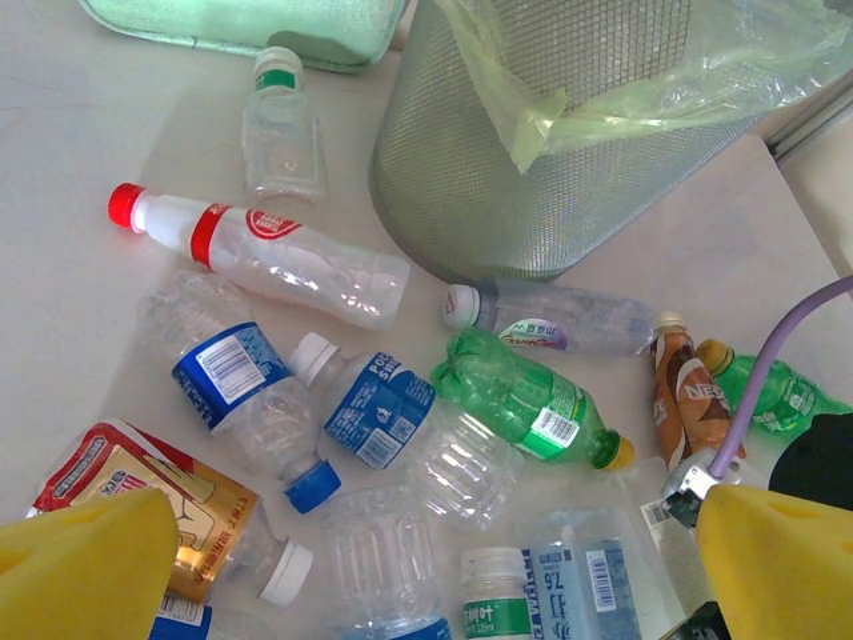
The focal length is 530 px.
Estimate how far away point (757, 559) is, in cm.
7.8
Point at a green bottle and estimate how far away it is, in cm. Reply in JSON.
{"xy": [540, 412], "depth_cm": 35.3}
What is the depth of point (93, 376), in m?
0.31
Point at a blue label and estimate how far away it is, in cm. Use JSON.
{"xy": [387, 403], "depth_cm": 30.7}
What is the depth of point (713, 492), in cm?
9.0
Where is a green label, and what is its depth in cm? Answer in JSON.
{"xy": [489, 619], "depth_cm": 30.0}
